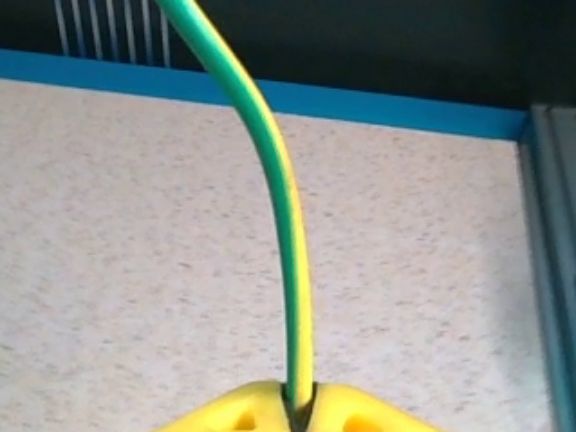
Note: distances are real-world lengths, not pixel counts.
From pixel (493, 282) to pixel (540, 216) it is 8.8cm.
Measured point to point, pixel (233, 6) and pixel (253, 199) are 21.1cm apart.
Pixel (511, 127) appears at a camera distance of 66.1cm.
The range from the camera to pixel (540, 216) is 55.4cm.
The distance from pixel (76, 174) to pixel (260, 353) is 23.3cm.
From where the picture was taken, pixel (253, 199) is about 56.1cm away.
